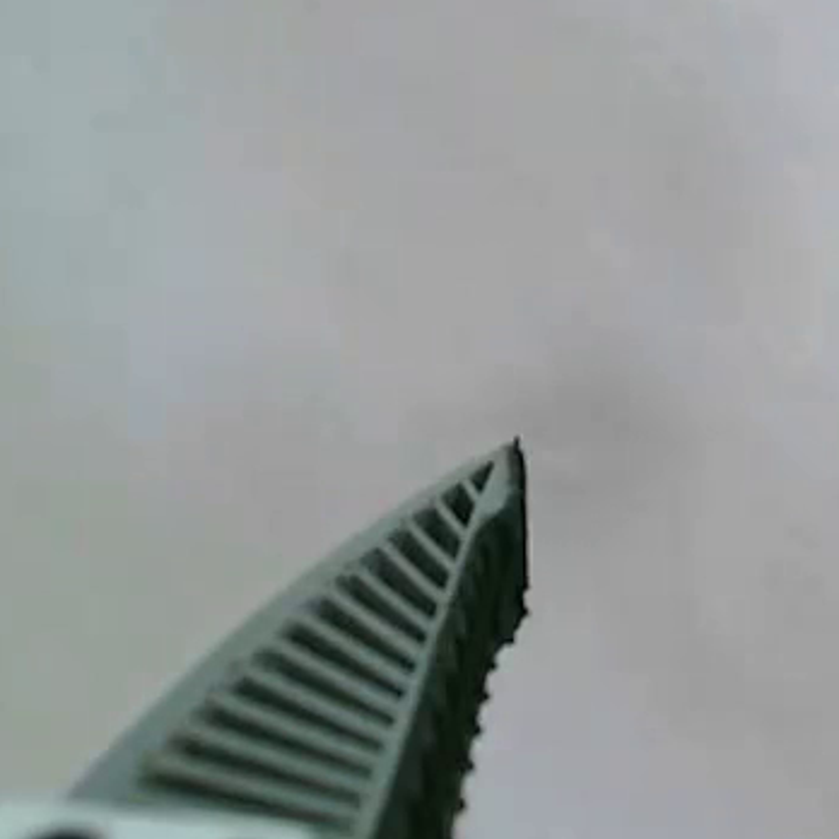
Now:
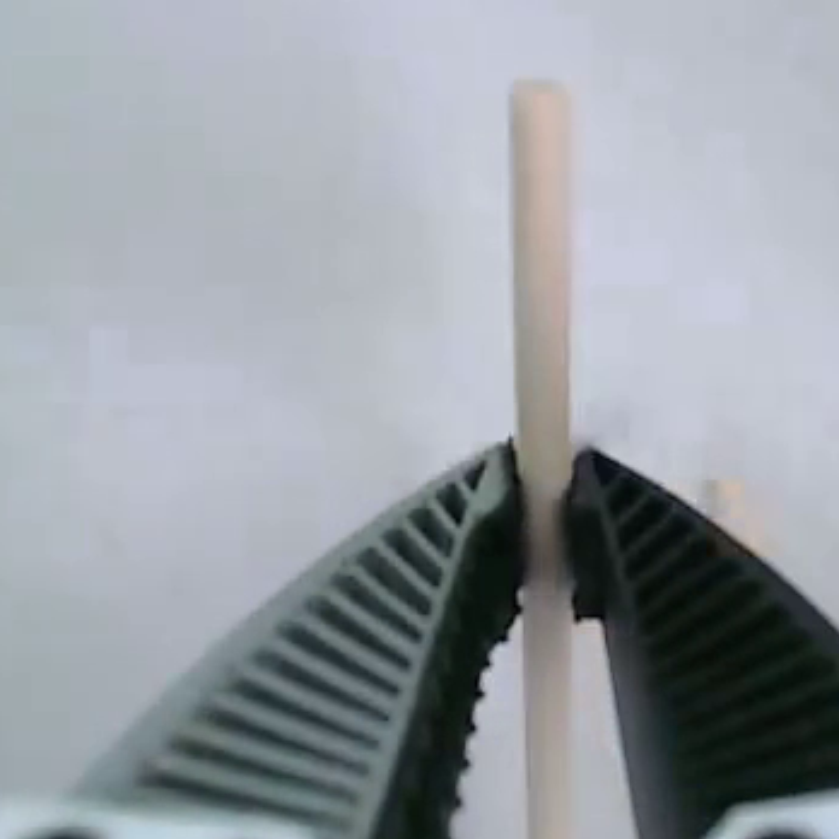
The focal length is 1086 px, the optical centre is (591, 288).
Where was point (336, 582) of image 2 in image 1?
on the gripper
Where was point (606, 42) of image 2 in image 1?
out of view
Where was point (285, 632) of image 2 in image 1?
on the gripper
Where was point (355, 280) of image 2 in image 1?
out of view
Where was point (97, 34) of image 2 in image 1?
out of view
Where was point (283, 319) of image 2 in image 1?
out of view
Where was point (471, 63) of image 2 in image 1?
out of view
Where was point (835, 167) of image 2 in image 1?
out of view
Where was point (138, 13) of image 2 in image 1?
out of view
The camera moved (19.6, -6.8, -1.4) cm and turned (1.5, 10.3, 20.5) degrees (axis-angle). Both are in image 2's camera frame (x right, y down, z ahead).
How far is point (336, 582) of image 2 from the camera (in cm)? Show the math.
In image 1: it moves with the camera, so can't triangulate
Depth by eye ≈ 10.2 cm
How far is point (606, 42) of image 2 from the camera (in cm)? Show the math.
In image 1: out of view, so can't triangulate
Depth by eye ≈ 17.0 cm
